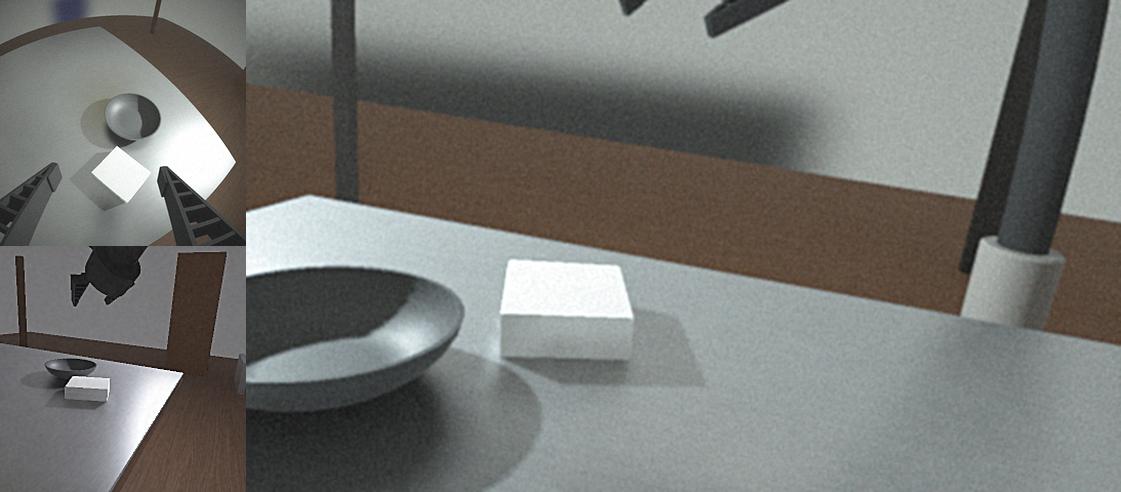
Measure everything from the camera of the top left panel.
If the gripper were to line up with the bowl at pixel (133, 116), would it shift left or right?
Right, that's it.
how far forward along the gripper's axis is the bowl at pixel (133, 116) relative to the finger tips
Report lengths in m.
0.291 metres more.
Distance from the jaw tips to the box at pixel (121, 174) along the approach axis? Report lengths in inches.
Around 5.5 inches forward.
